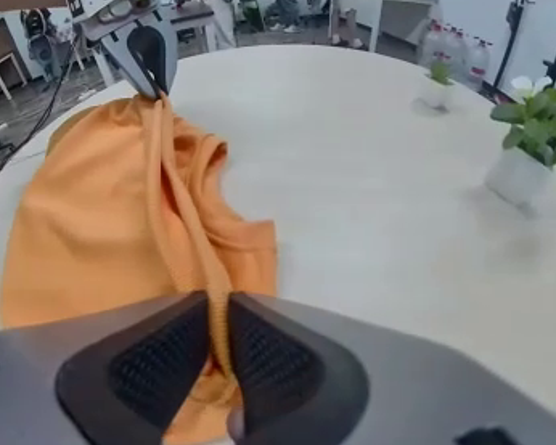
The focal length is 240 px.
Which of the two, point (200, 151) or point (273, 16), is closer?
point (200, 151)

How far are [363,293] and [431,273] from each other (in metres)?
0.070

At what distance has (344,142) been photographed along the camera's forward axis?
1.039 ft

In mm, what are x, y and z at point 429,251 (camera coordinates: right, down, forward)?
(146, 31, 227)

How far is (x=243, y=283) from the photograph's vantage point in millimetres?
180

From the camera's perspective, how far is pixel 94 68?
2.480m

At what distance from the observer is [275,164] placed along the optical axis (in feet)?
0.938

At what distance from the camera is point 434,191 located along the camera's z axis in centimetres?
27.1

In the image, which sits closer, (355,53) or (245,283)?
(245,283)

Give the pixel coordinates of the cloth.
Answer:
(102, 222)

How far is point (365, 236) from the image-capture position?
9.22 inches

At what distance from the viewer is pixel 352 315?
7.61 inches

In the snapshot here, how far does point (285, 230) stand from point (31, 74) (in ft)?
17.670

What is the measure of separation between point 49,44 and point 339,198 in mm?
4288

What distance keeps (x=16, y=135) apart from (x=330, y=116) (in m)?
3.094

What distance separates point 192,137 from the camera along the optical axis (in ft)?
0.853

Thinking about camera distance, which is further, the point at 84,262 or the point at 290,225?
the point at 290,225

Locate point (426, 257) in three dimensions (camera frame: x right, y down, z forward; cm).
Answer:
(14.0, 3.6, 22.3)
